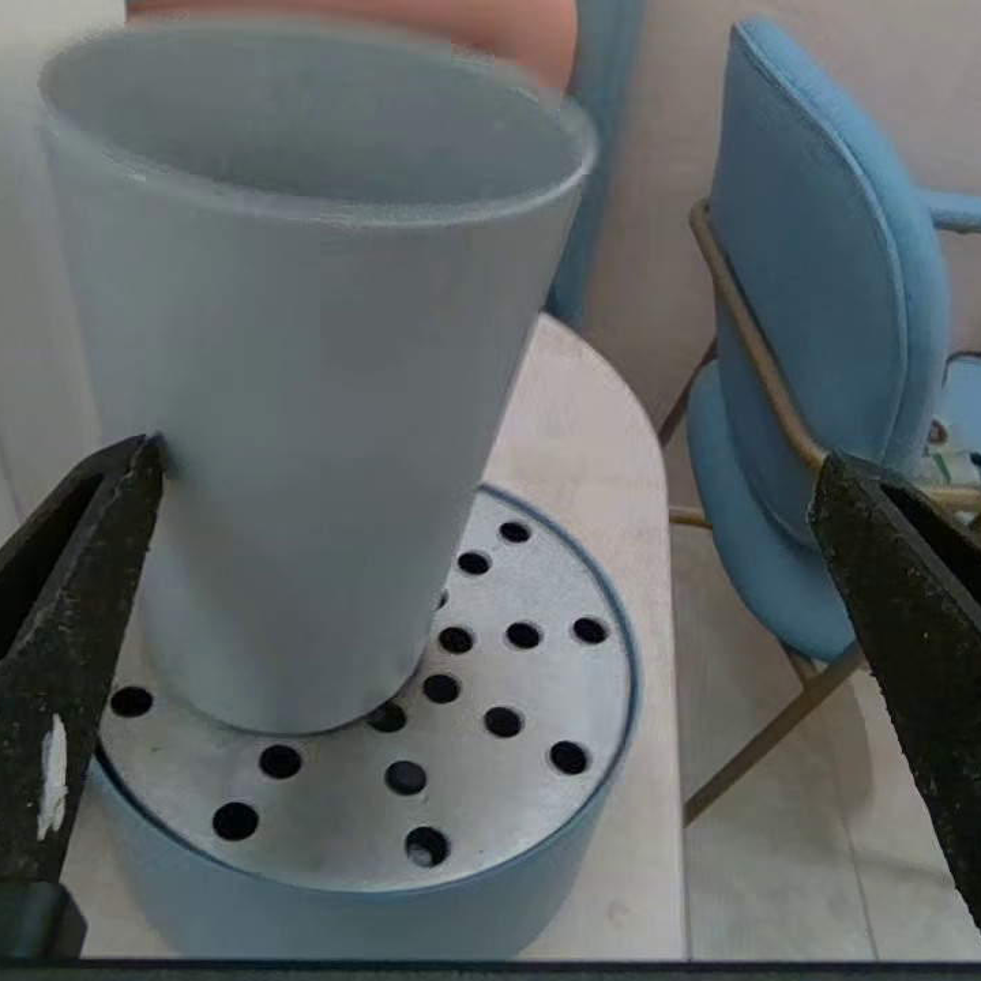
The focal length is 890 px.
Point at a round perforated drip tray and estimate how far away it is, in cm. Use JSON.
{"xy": [398, 801], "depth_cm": 16.2}
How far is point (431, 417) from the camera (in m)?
0.129
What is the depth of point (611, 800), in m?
0.216
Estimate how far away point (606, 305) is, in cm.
123.0
